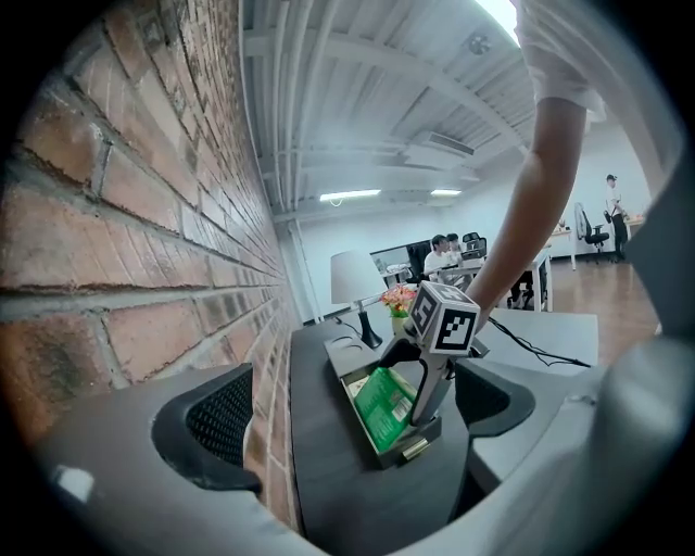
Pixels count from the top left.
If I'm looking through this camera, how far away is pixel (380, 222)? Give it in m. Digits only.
4.56
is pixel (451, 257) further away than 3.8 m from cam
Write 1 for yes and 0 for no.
0
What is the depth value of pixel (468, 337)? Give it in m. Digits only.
0.18
